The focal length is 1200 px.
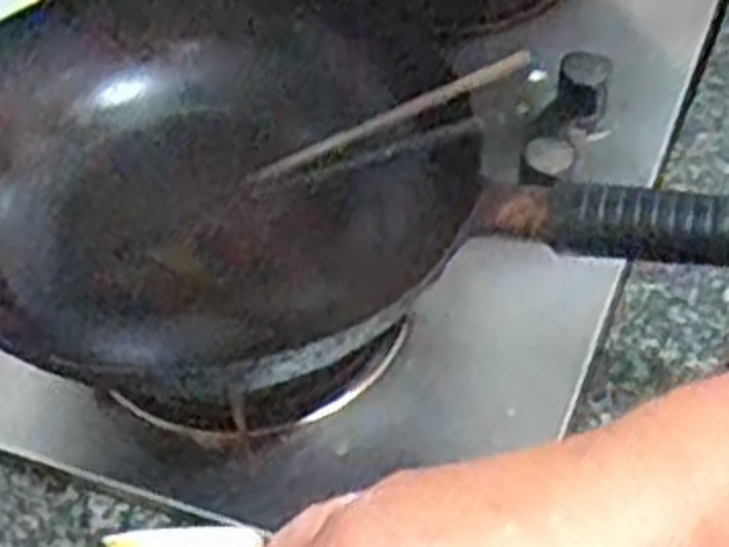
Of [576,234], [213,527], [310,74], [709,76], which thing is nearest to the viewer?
[576,234]

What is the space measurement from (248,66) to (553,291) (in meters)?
0.232

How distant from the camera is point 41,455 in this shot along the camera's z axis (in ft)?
2.265

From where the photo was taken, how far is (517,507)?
266 mm

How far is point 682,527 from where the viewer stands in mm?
260

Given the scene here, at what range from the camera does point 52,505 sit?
67.9 cm

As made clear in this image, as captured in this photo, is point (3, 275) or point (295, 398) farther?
point (295, 398)

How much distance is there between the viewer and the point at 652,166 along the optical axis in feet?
2.660

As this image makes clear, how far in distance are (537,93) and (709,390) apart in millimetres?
605

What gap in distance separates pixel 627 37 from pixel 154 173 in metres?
0.427

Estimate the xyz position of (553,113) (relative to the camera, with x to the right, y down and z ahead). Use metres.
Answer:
(0.125, -0.106, 0.797)

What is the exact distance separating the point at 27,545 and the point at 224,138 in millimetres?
256

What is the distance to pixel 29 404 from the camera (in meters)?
0.693

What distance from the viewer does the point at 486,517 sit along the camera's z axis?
0.263m

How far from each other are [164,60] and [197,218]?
3.74 inches

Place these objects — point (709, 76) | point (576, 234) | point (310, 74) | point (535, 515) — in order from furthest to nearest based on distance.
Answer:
1. point (709, 76)
2. point (310, 74)
3. point (576, 234)
4. point (535, 515)

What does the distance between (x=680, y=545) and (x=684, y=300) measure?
50.3 centimetres

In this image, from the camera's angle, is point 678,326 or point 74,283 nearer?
point 74,283

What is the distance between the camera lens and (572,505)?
26.5cm

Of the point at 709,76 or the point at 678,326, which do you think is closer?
the point at 678,326

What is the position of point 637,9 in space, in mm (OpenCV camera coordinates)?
(216, -208, 949)

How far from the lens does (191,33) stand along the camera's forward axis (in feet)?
2.371

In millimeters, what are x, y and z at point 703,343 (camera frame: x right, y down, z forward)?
(205, 42, 712)
